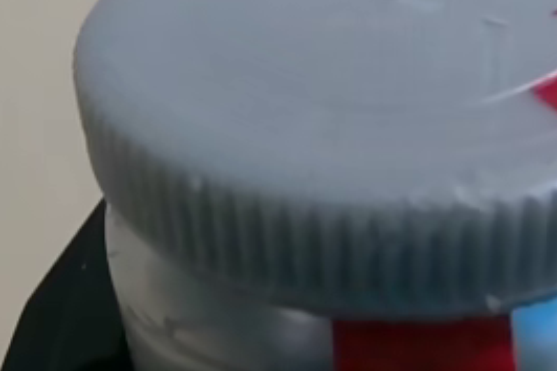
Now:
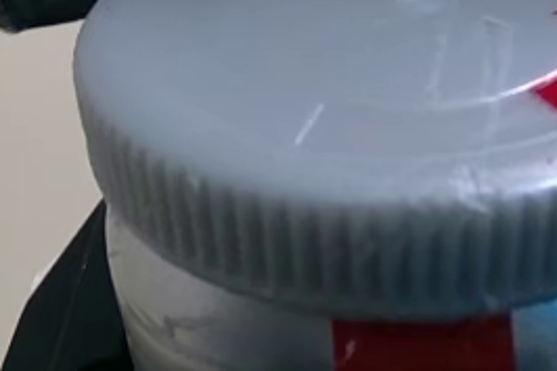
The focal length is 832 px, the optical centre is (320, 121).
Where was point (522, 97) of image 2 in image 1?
moved
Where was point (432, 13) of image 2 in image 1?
moved
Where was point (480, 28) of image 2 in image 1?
moved
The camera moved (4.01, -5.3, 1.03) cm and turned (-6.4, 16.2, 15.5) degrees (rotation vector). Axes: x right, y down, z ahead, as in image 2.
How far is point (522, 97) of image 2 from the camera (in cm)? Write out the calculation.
Match in image 1: it moved, so can't triangulate
Depth by eye ≈ 6.7 cm
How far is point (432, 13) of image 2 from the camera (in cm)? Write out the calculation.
Match in image 1: it moved, so can't triangulate
Depth by eye ≈ 7.8 cm
